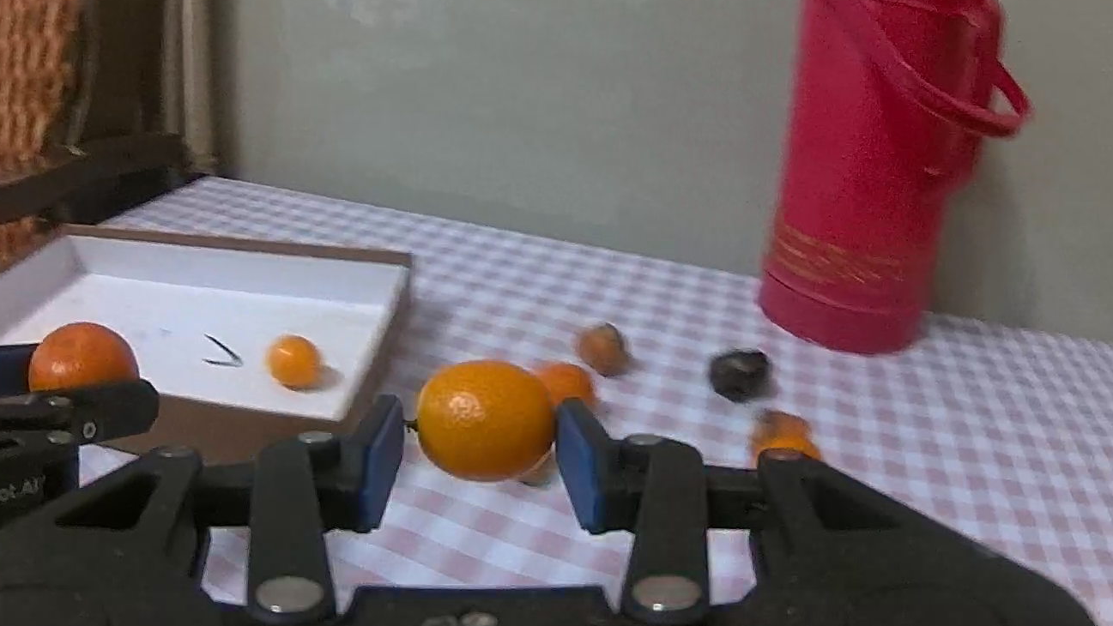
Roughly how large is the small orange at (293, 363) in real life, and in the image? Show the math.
Real span ≈ 3.2 cm
Edges: (293, 335), (293, 389)
Apparent span = 389 - 335 = 54 px
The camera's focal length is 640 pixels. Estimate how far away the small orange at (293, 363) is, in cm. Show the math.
Distance = focal length · real span / apparent span = 640 · 3.2 / 54 = 37.9 cm
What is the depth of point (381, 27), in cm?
68.4
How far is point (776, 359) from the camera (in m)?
0.422
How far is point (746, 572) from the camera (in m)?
0.240
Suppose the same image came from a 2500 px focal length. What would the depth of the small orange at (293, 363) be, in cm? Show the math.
Distance = focal length · real span / apparent span = 2500 · 3.2 / 54 = 148.1 cm
